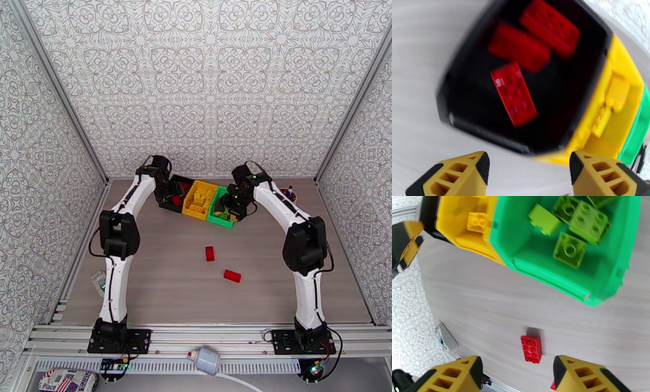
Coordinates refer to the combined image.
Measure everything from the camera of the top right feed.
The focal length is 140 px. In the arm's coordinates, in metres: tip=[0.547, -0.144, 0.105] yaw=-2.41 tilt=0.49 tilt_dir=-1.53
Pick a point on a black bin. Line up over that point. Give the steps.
Black bin: pixel (445, 96)
Spot straight below the gripper: (511, 136)
Gap right in the image ≈ -0.055 m
Gap up in the image ≈ 0.048 m
Image right, in the arm's axes = (cos(yaw), sin(yaw)) = (cos(-2.41), sin(-2.41)) = (-0.744, -0.668)
Image up, in the arm's axes = (-sin(yaw), cos(yaw)) = (0.668, -0.744)
Move = gap right × image right + gap up × image up = -0.055 × (-0.744, -0.668) + 0.048 × (0.668, -0.744) = (0.073, 0.001) m
New position = tip + move = (0.547, -0.144) + (0.073, 0.001) = (0.620, -0.143) m
Length of the move = √(0.073² + 0.001²) = 0.073 m
Lined up before moving (within 0.02 m)? 0.073 ≥ 0.02, so no
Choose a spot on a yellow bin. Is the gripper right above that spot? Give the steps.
Yellow bin: pixel (619, 93)
Spot straight below the gripper: (511, 136)
Gap right in the image ≈ 0.156 m
Gap up in the image ≈ 0.043 m
Image right, in the arm's axes = (cos(yaw), sin(yaw)) = (cos(-2.41), sin(-2.41)) = (-0.744, -0.668)
Image up, in the arm's axes = (-sin(yaw), cos(yaw)) = (0.668, -0.744)
Move = gap right × image right + gap up × image up = 0.156 × (-0.744, -0.668) + 0.043 × (0.668, -0.744) = (-0.087, -0.136) m
New position = tip + move = (0.547, -0.144) + (-0.087, -0.136) = (0.460, -0.280) m
Length of the move = √((-0.087)² + (-0.136)²) = 0.161 m
Lined up (within 0.02 m)? 0.161 ≥ 0.02, so no
